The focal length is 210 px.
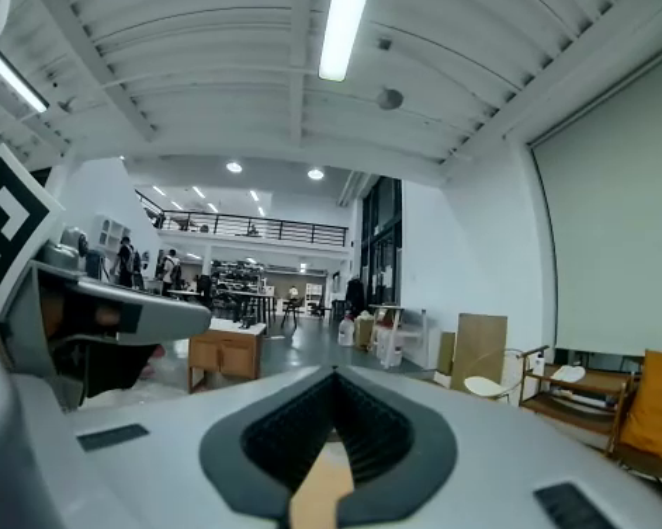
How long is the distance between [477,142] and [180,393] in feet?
13.39

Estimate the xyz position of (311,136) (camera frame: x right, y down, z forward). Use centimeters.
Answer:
(-23.1, -147.9, 221.6)

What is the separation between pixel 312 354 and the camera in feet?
9.42

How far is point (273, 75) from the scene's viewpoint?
1.44m

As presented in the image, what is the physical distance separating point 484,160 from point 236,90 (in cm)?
266.5

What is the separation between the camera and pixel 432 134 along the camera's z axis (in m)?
2.03

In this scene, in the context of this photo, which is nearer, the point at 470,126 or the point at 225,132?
the point at 470,126

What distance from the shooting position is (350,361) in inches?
104.10

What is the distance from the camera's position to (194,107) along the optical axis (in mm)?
1718

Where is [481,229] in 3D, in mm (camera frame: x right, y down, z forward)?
(1588, -365, 1943)

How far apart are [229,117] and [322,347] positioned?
11.222 ft

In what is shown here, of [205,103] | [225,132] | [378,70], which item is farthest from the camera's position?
[225,132]

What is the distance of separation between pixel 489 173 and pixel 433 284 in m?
1.54

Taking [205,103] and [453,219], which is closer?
[205,103]

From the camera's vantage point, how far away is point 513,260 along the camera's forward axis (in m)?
1.53

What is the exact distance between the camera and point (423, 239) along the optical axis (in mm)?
3055

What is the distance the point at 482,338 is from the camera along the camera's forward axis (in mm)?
1743

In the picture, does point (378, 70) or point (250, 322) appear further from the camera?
point (250, 322)

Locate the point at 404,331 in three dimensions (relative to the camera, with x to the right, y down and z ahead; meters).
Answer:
(0.886, 0.824, 2.443)

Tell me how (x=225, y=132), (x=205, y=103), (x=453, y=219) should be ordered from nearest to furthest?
(x=205, y=103) < (x=225, y=132) < (x=453, y=219)

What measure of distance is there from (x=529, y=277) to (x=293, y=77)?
8.216 feet

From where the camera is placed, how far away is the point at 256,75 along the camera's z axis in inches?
56.29

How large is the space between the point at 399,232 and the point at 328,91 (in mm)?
3438
